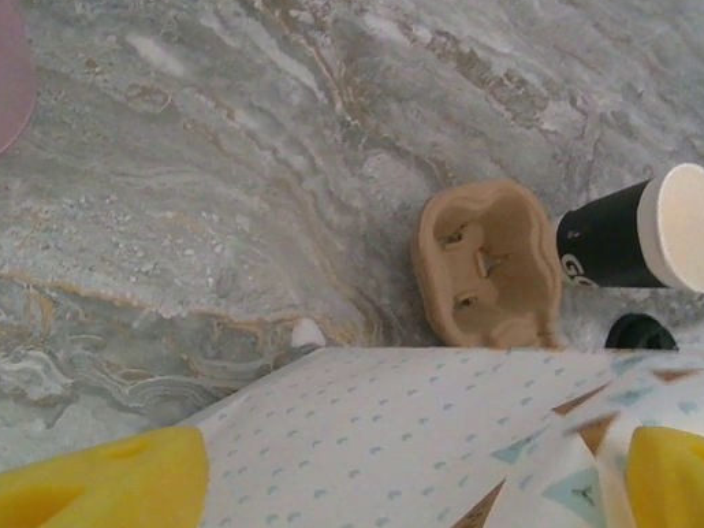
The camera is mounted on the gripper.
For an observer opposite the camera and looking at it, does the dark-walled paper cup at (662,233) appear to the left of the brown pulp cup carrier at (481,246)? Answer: yes
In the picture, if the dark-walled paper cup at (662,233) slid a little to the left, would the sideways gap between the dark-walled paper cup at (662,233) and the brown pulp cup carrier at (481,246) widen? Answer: no
